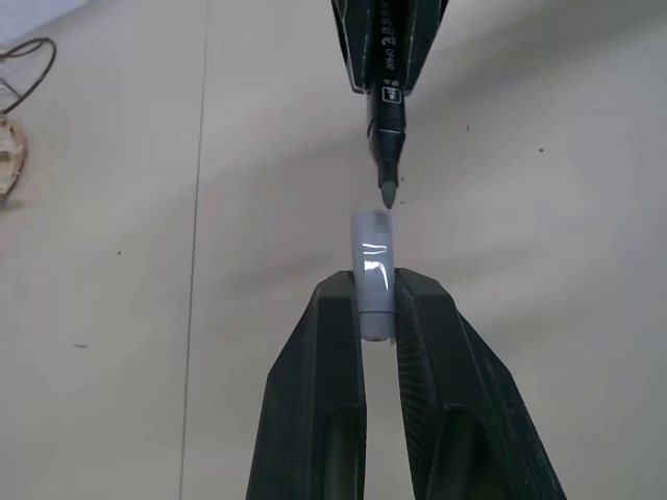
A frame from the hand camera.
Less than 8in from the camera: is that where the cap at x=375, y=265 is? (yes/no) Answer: Yes.
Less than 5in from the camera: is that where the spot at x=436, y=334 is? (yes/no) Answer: Yes.
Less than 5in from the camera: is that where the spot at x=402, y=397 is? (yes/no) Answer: Yes.
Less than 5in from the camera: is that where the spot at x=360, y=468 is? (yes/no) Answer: Yes.
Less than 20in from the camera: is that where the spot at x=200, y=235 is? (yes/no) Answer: Yes.
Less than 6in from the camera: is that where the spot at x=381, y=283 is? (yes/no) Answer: Yes.
